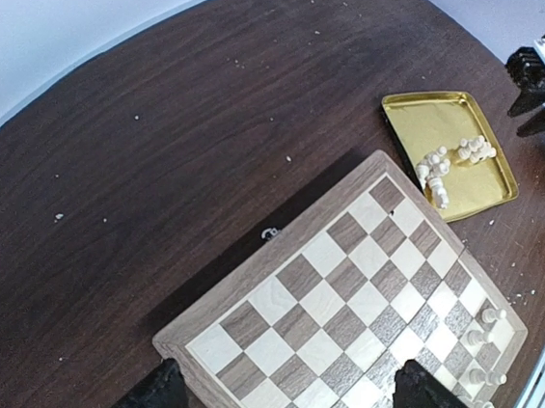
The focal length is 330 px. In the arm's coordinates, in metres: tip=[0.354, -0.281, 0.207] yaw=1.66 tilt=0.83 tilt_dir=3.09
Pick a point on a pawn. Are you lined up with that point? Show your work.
Pawn: pixel (476, 337)
Spot straight below the gripper: (259, 355)
Offset right in the image ≈ 0.223 m
Offset up in the image ≈ 0.002 m
Image right, in the arm's axes = (cos(yaw), sin(yaw)) = (cos(1.66), sin(1.66)) = (-0.089, 0.996)
Image up, in the arm's axes = (-sin(yaw), cos(yaw)) = (-0.996, -0.089)
Move = offset right × image right + offset up × image up = 0.223 × (-0.089, 0.996) + 0.002 × (-0.996, -0.089) = (-0.022, 0.222) m
New position = tip + move = (0.354, -0.281) + (-0.022, 0.222) = (0.332, -0.059) m
Distance to move = √((-0.022)² + 0.222²) = 0.223 m
Lined up (within 0.02 m)? 0.223 ≥ 0.02, so no
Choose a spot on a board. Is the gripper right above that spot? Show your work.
Board: pixel (294, 346)
Spot straight below the gripper: (259, 355)
Offset right in the image ≈ 0.029 m
Offset up in the image ≈ 0.007 m
Image right, in the arm's axes = (cos(yaw), sin(yaw)) = (cos(1.66), sin(1.66)) = (-0.089, 0.996)
Image up, in the arm's axes = (-sin(yaw), cos(yaw)) = (-0.996, -0.089)
Move = offset right × image right + offset up × image up = 0.029 × (-0.089, 0.996) + 0.007 × (-0.996, -0.089) = (-0.010, 0.028) m
New position = tip + move = (0.354, -0.281) + (-0.010, 0.028) = (0.344, -0.253) m
Distance to move = √((-0.010)² + 0.028²) = 0.030 m
Lined up (within 0.02 m)? 0.030 ≥ 0.02, so no
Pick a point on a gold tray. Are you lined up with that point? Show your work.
Gold tray: pixel (427, 120)
Spot straight below the gripper: (259, 355)
Offset right in the image ≈ 0.216 m
Offset up in the image ≈ 0.283 m
Image right, in the arm's axes = (cos(yaw), sin(yaw)) = (cos(1.66), sin(1.66)) = (-0.089, 0.996)
Image up, in the arm's axes = (-sin(yaw), cos(yaw)) = (-0.996, -0.089)
Move = offset right × image right + offset up × image up = 0.216 × (-0.089, 0.996) + 0.283 × (-0.996, -0.089) = (-0.301, 0.190) m
New position = tip + move = (0.354, -0.281) + (-0.301, 0.190) = (0.053, -0.091) m
Distance to move = √((-0.301)² + 0.190²) = 0.356 m
Lined up (within 0.02 m)? 0.356 ≥ 0.02, so no
